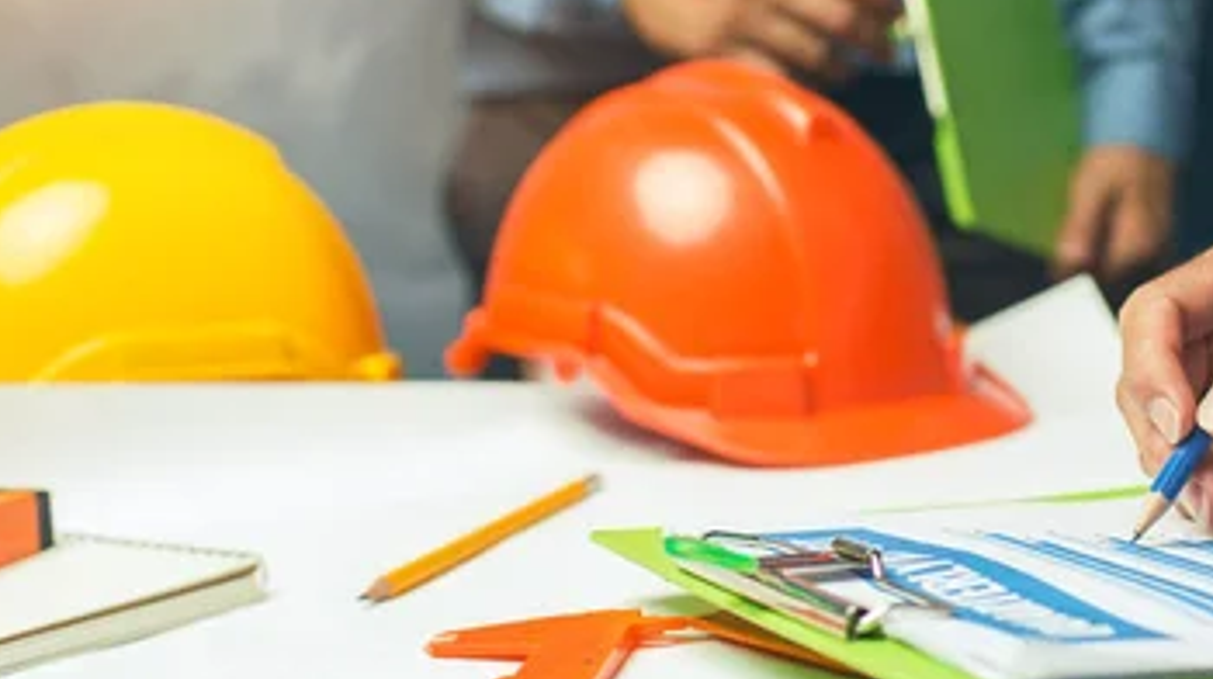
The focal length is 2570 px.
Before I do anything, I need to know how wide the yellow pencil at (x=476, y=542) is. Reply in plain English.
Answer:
The yellow pencil at (x=476, y=542) measures 8 millimeters across.
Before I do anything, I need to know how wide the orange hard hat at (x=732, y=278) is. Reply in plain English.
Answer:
The orange hard hat at (x=732, y=278) measures 186 millimeters across.
